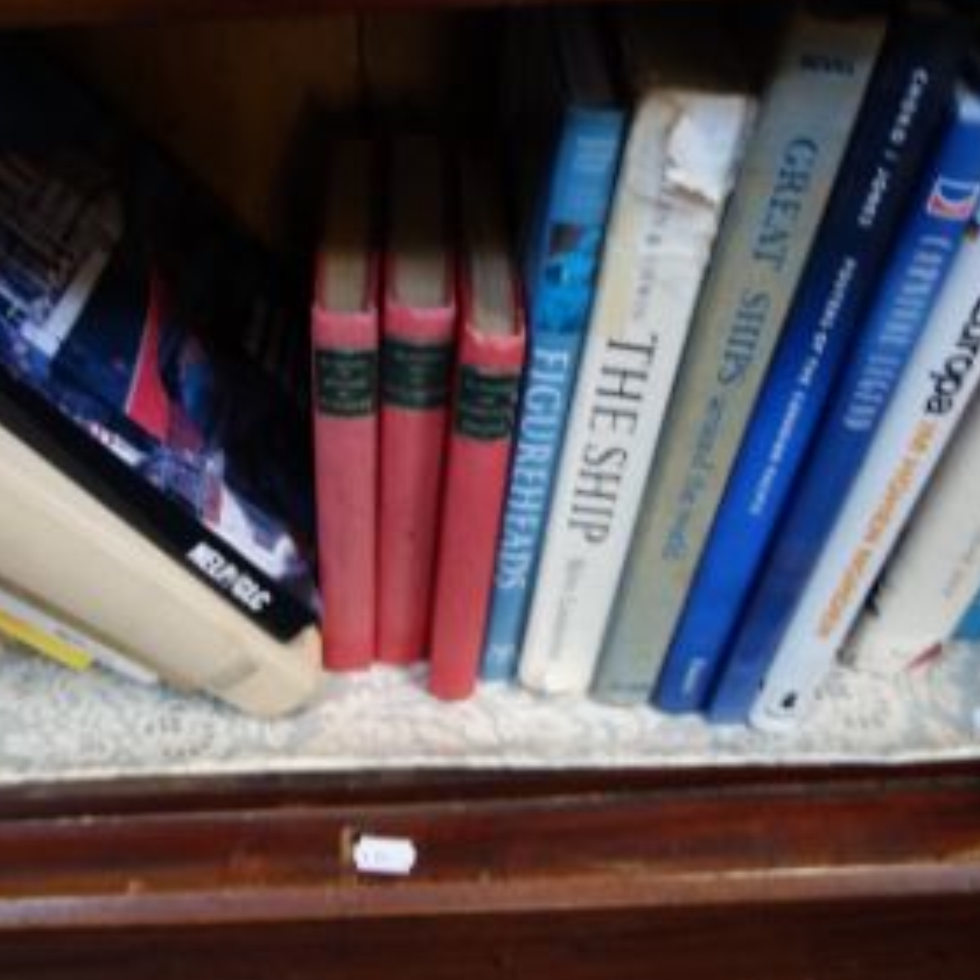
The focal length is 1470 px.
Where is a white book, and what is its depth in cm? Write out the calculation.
Location: (631, 348)
Endpoints: (547, 691), (694, 33)
Apparent size = sqrt((694 - 547)^2 + (691 - 33)^2) = 674 px
True size: about 23.4 cm
Distance from the camera = focal length * true size / apparent size = 1470 * 23.4 / 674 = 51.0 cm
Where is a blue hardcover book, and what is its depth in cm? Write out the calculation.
Location: (817, 337)
Endpoints: (670, 708), (943, 15)
Apparent size = sqrt((943 - 670)^2 + (708 - 15)^2) = 745 px
True size: about 25.3 cm
Distance from the camera = focal length * true size / apparent size = 1470 * 25.3 / 745 = 49.9 cm
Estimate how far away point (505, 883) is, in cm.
63.5
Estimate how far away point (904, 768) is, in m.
0.64
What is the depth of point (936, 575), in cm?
61.1
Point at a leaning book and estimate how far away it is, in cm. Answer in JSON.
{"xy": [33, 274], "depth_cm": 57.1}
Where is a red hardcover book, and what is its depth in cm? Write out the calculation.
Location: (477, 432)
Endpoints: (456, 698), (491, 173)
Apparent size = sqrt((491 - 456)^2 + (698 - 173)^2) = 526 px
True size: about 19.8 cm
Distance from the camera = focal length * true size / apparent size = 1470 * 19.8 / 526 = 55.3 cm
